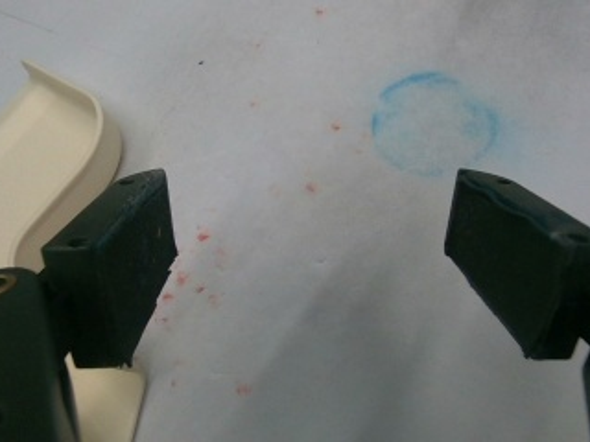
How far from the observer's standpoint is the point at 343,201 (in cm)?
14.8

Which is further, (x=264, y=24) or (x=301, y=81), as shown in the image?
(x=264, y=24)

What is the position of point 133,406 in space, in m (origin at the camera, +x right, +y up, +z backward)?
(-0.053, -0.061, -0.130)

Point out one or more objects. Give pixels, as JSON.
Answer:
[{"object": "faint blue ring", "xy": [434, 126]}]

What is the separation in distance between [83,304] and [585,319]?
9.3 centimetres

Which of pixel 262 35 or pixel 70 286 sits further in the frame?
pixel 262 35

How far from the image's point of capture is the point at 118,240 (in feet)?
0.26

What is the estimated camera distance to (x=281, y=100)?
0.579 feet

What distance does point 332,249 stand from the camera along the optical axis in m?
0.14

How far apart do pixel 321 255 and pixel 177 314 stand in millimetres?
56

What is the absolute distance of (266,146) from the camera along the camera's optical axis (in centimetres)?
16.7

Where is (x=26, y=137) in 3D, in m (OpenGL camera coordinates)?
(-0.138, 0.043, -0.203)

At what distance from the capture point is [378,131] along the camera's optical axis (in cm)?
15.8

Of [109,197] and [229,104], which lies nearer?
[109,197]

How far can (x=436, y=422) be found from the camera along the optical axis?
11.2 cm

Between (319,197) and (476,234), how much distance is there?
0.07 metres

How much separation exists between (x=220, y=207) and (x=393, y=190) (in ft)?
0.22

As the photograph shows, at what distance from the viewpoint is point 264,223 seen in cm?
15.1
